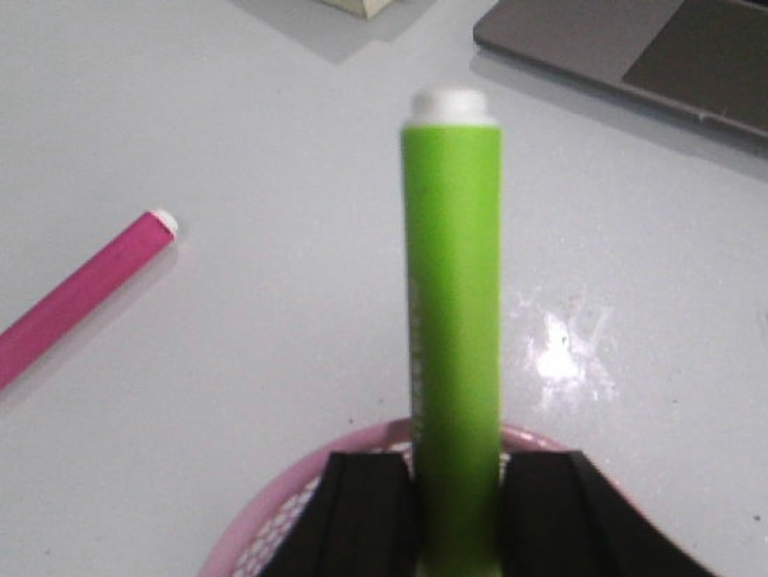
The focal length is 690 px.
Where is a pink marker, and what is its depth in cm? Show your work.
Pixel: (150, 234)
Edges: (66, 280), (91, 308)
Apparent size = √((91 - 66)² + (308 - 280)²) = 38 px
Physical size ≈ 1.4 cm
Depth = focal length × physical size / apparent size = 690 × 1.4 / 38 = 25.4 cm
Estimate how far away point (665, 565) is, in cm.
8.0
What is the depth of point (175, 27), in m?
0.39
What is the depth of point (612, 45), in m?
0.34
